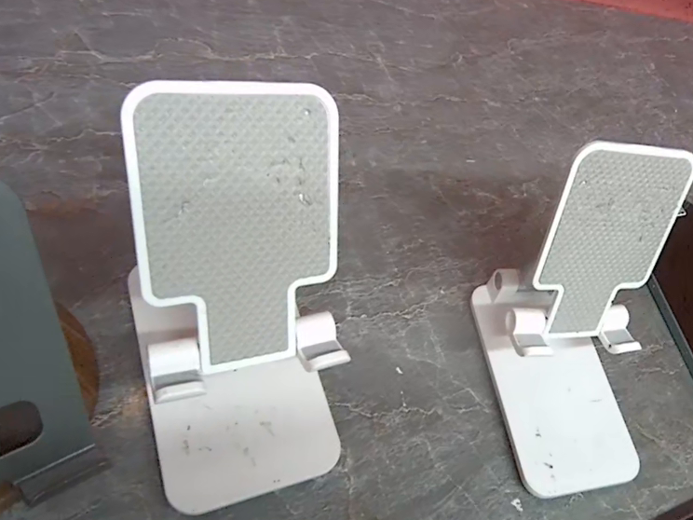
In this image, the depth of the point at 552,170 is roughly 42.0 centimetres.
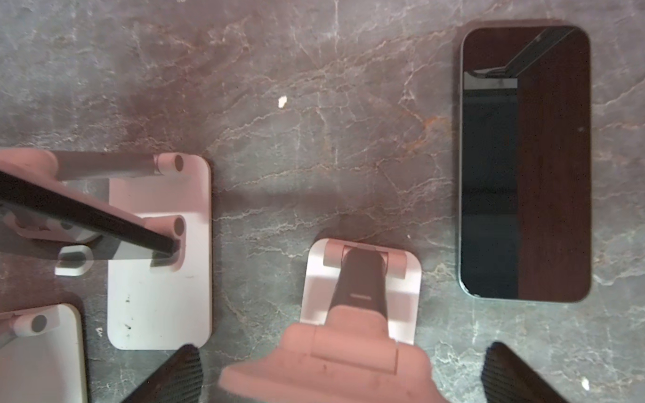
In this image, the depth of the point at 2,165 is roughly 9.0 centimetres.
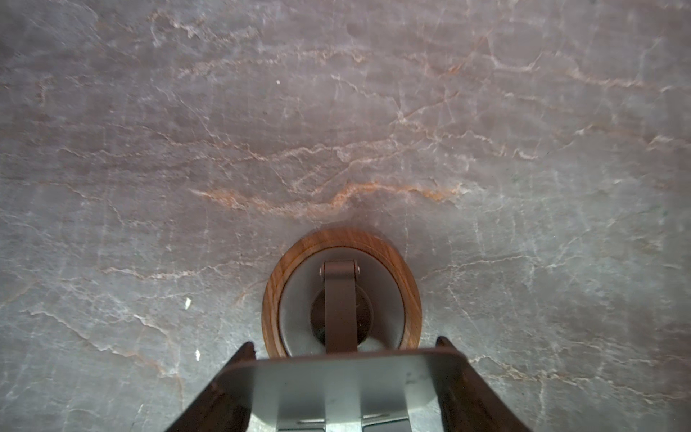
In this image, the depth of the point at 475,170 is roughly 16.3 centimetres.
